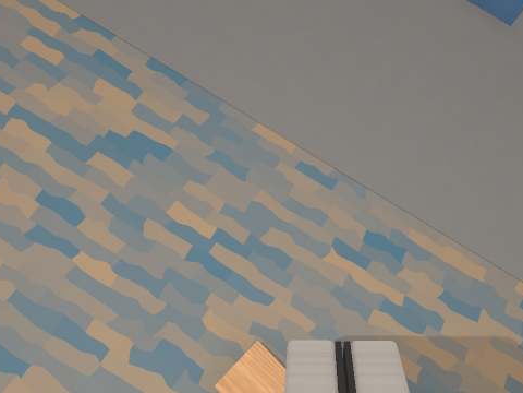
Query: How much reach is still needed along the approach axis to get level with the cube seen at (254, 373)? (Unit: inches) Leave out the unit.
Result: 7.7
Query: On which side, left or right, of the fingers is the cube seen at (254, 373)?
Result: left
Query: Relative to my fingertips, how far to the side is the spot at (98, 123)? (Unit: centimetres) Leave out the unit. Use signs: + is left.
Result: +21.9
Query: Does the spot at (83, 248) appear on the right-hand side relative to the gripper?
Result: no
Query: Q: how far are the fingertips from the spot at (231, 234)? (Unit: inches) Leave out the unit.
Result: 13.3
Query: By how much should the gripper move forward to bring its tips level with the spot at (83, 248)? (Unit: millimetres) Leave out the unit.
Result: 281
